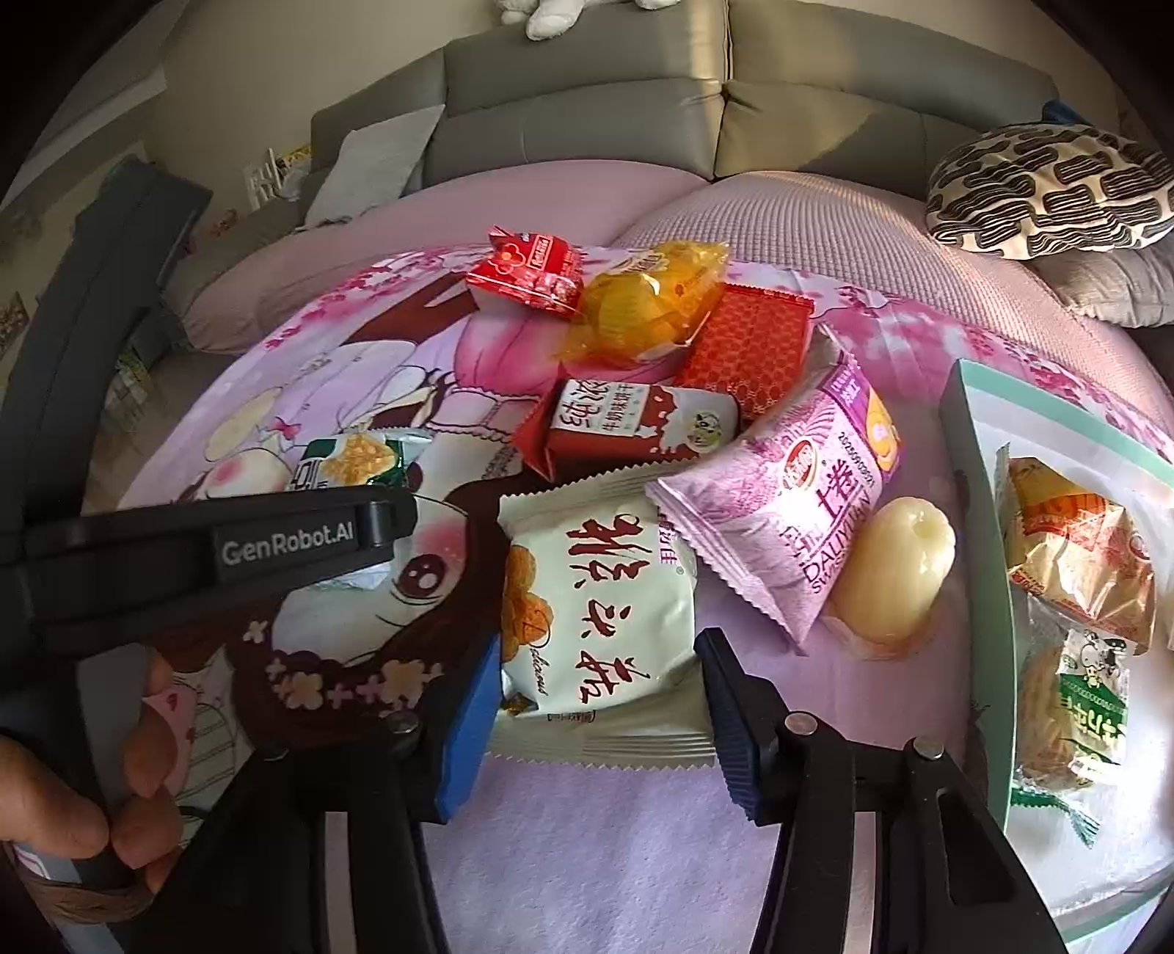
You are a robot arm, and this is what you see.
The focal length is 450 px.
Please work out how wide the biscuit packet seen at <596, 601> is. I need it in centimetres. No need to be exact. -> About 5 cm
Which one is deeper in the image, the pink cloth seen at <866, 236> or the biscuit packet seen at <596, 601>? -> The pink cloth
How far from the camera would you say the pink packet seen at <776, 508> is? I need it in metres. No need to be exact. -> About 0.11 m
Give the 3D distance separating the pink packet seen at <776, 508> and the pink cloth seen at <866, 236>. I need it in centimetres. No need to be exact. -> About 39 cm
